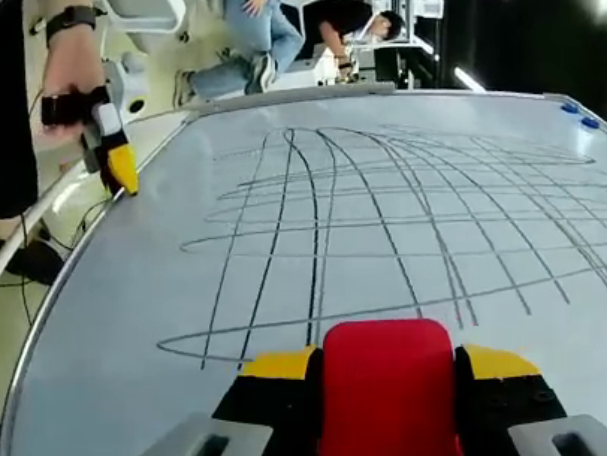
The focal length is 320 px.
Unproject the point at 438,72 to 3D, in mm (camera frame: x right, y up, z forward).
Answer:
(1918, 2333, 3973)

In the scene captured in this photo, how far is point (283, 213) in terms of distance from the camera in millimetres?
225

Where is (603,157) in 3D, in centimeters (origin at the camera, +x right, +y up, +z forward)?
(29.9, 7.0, 20.7)

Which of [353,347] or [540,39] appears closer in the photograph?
[353,347]

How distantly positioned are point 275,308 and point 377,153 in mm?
173

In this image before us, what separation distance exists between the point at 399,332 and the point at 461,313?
54 mm

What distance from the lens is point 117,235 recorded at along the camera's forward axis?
0.244 meters

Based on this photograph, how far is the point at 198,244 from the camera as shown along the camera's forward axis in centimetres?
21.4

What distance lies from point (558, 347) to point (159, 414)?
0.196 metres

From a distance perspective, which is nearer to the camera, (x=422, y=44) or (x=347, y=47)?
(x=347, y=47)

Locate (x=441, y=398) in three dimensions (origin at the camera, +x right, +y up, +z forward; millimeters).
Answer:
(42, -57, 85)

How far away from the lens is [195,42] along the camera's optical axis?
161.2cm

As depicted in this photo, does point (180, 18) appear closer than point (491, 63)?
Yes

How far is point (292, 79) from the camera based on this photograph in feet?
5.662

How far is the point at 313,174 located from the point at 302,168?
0.052ft

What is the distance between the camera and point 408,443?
80mm

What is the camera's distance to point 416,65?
4.445m

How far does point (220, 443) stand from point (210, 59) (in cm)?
214.9

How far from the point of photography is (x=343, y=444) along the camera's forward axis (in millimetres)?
83

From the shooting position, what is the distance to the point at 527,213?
177 millimetres

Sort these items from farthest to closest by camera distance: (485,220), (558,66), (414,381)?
1. (558,66)
2. (485,220)
3. (414,381)

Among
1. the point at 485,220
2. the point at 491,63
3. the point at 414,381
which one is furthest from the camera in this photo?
the point at 491,63

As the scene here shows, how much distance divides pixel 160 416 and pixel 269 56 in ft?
4.990
